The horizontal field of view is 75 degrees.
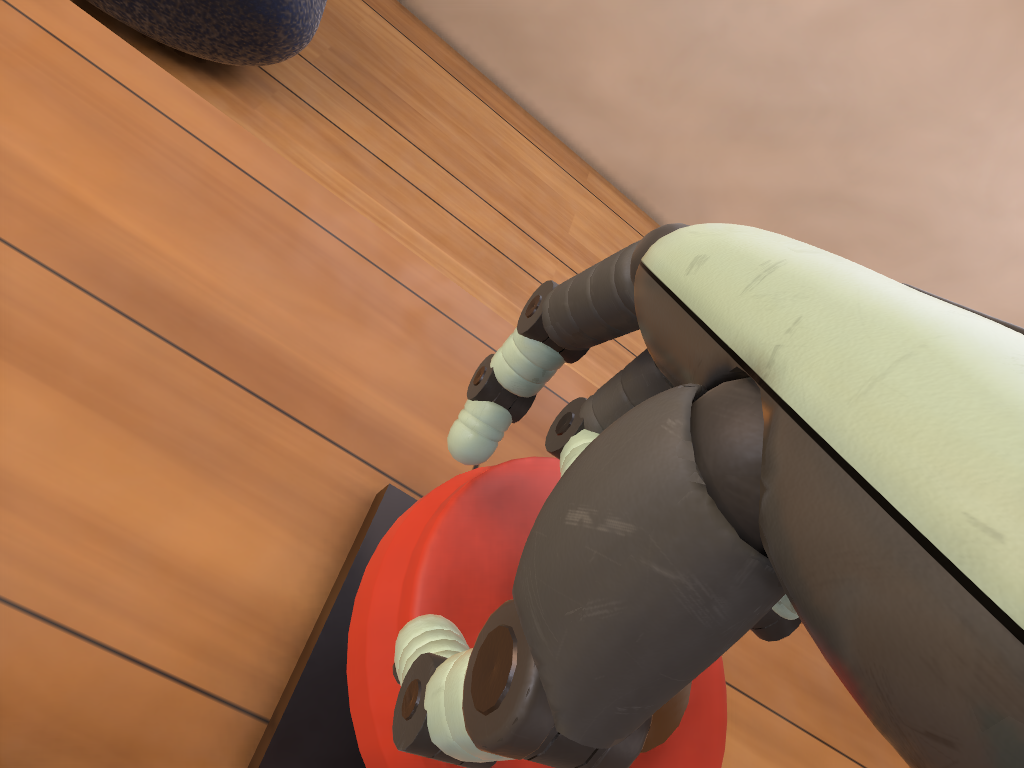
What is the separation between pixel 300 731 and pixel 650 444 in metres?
0.18

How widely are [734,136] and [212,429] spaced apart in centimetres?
200.2

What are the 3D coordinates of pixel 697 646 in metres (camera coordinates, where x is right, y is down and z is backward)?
(0.022, 0.031, -0.079)

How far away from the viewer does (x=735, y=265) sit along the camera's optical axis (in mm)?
93

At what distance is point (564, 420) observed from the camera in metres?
0.16

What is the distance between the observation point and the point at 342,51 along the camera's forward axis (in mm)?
1647

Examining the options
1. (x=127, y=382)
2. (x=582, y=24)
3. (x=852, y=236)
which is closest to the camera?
(x=127, y=382)

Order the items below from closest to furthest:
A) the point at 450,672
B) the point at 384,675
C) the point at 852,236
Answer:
1. the point at 450,672
2. the point at 384,675
3. the point at 852,236

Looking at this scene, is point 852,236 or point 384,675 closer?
point 384,675

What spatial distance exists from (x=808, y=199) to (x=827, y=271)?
2190 mm

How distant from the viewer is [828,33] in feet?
5.61

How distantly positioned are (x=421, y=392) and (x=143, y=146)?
0.522 feet

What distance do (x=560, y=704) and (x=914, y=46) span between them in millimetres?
2087

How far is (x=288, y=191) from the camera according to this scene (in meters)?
0.32

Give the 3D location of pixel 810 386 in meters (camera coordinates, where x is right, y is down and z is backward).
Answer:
(0.030, 0.000, -0.068)

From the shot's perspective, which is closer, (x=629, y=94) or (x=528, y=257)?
(x=528, y=257)

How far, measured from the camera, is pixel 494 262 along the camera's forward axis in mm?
1603

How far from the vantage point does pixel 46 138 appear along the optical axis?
263mm

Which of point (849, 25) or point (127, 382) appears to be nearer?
point (127, 382)

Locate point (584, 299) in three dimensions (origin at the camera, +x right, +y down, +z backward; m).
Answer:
(0.016, -0.018, -0.144)

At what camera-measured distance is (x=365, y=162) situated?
4.930ft

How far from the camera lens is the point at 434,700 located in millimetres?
113

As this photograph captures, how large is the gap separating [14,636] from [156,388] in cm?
8.9
